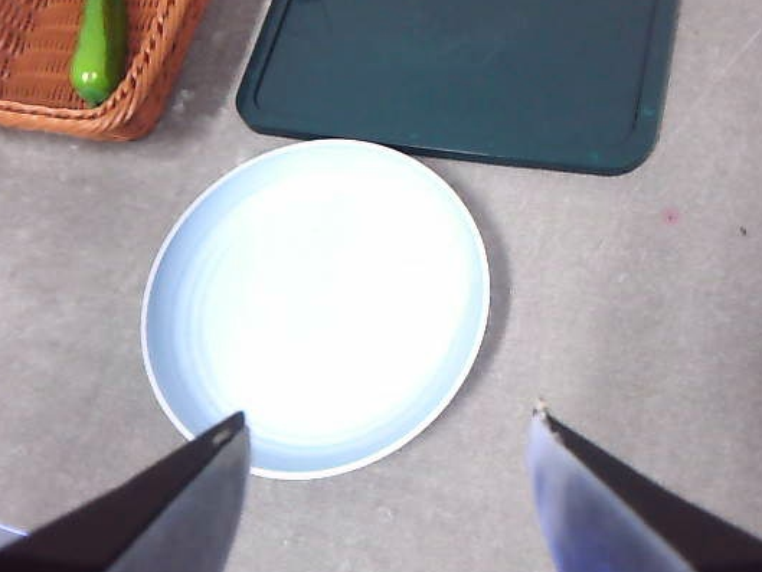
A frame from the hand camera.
Question: Determine the left-right offset of the blue plate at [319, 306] from the fingertips. [inches] Just the number. Count right as positive.
Answer: -1.6

Question: Determine the left-right offset of the dark green tray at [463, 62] from the fingertips. [inches] Just the number. Count right as positive.
Answer: +1.9

Question: How far must the end effector move forward until its tips are level with the dark green tray in inches? Just the number.
Answer: 12.9

Question: Up or down, in the image from the gripper's camera, to point the fingers at the dark green tray?
Answer: up

